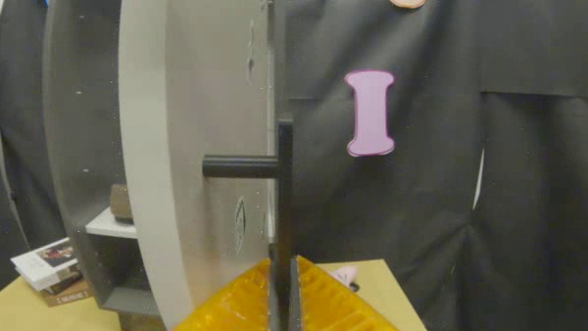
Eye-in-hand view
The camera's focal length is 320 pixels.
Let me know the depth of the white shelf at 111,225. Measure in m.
0.49 m.
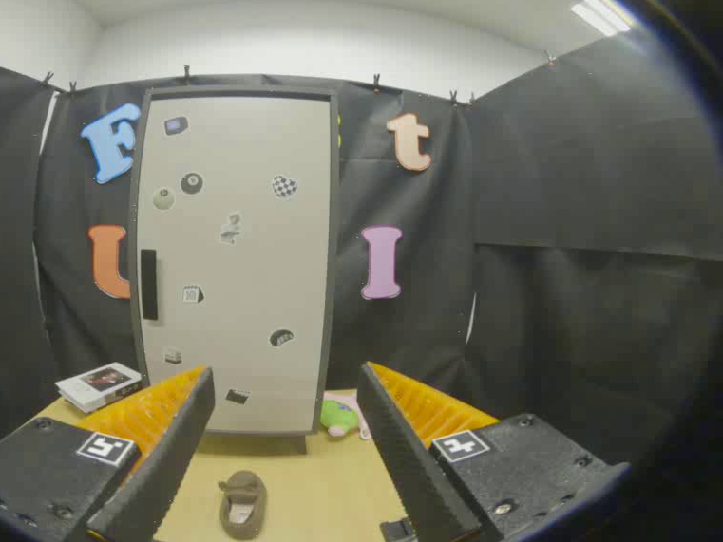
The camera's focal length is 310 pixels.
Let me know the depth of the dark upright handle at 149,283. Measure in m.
0.46 m.
